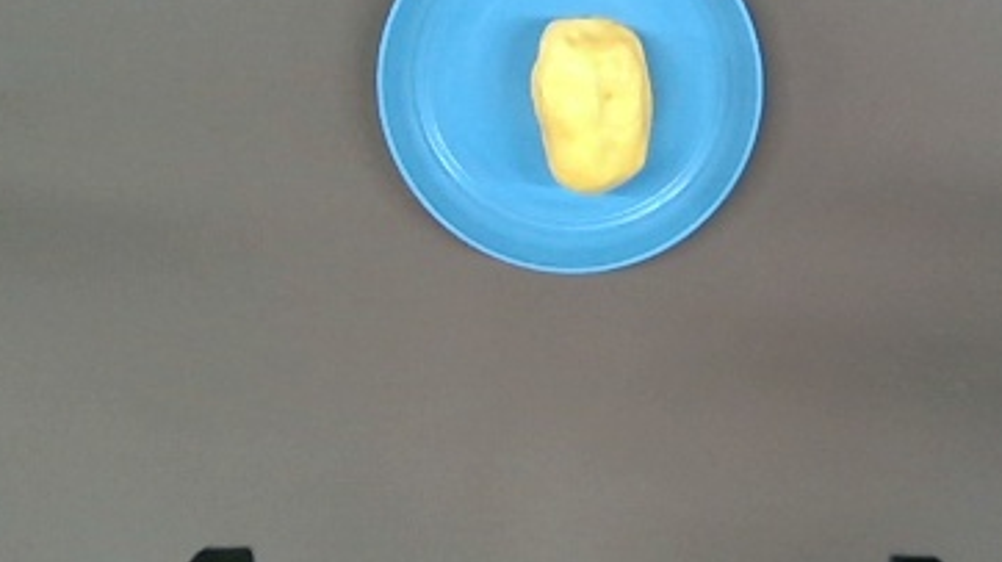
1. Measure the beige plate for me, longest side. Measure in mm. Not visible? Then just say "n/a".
n/a
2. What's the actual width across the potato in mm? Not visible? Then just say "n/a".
Approximately 61 mm
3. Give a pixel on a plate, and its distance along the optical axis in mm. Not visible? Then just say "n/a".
(449, 78), 570 mm
